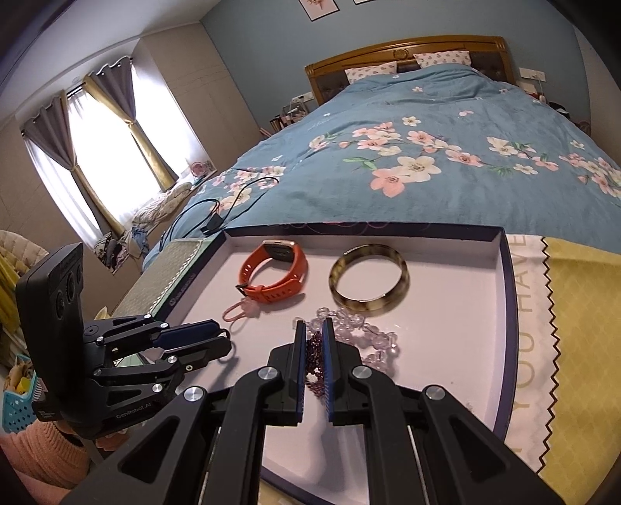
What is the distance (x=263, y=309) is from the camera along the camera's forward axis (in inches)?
8.06

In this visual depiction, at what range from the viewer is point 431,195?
332 millimetres

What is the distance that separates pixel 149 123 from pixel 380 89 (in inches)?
87.36

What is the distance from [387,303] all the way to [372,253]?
0.054 m

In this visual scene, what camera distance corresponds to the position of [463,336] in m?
0.123

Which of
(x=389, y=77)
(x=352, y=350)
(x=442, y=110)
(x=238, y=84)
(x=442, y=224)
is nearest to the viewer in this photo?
(x=352, y=350)

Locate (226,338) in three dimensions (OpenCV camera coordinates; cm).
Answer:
(-6.6, 5.3, 17.1)

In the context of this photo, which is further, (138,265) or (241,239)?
(138,265)

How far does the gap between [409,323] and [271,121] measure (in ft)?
8.259

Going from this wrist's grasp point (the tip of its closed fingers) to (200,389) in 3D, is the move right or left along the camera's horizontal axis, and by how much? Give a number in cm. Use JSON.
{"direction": "left", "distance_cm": 3.8}

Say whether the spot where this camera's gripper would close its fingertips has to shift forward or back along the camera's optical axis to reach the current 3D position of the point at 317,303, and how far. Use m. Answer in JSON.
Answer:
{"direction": "forward", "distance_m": 0.058}

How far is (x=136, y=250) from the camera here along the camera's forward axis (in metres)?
1.638

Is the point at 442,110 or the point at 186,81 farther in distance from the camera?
the point at 186,81

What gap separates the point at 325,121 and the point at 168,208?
1662mm

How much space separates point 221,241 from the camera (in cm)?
28.4

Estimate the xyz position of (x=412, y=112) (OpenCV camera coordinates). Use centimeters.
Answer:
(35.4, -55.2, 65.3)

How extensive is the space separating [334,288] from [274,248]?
0.077m

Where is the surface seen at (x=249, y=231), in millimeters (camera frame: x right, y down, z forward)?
(-72, -44, 267)

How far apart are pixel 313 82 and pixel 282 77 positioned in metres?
0.409

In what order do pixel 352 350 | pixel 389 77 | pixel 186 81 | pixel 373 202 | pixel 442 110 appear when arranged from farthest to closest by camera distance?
1. pixel 186 81
2. pixel 389 77
3. pixel 442 110
4. pixel 373 202
5. pixel 352 350

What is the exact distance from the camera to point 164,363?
13.0 cm

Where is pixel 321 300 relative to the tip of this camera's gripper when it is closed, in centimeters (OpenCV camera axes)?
(0.7, -1.2, 5.8)

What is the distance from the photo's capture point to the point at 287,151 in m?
0.938

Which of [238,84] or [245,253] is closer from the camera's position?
[245,253]

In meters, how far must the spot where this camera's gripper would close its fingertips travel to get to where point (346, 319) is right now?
0.035

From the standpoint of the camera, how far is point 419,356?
0.127 meters

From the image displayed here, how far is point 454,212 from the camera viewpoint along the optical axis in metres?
0.296
